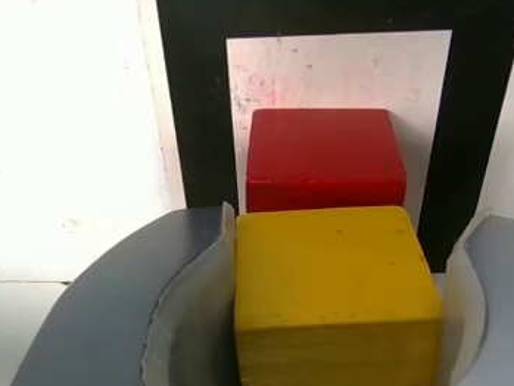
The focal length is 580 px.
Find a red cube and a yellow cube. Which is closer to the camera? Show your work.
Red cube: pixel (315, 158), depth ≈ 15.0 cm
Yellow cube: pixel (338, 305), depth ≈ 11.0 cm
Depths: 11.0 < 15.0
Answer: yellow cube
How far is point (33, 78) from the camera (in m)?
0.17
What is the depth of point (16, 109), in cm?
17.8
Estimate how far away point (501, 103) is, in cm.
16.6
